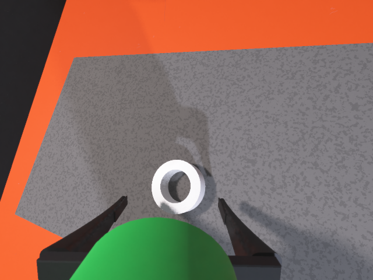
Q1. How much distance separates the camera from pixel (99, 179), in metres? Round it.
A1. about 0.23 metres

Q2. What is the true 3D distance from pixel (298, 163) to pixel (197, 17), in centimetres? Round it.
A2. about 22 centimetres

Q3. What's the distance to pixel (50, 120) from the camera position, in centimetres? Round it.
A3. about 29 centimetres

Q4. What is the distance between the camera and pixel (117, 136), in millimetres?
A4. about 240 millimetres

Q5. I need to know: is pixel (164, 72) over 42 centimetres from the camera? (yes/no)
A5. no

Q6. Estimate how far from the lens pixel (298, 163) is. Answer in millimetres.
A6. about 164 millimetres

